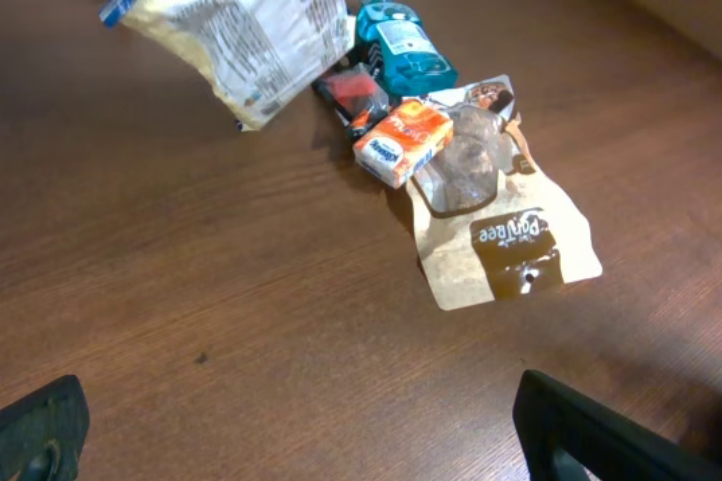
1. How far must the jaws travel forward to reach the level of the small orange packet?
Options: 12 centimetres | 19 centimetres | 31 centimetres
31 centimetres
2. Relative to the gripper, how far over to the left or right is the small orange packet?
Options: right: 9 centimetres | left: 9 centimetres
right: 9 centimetres
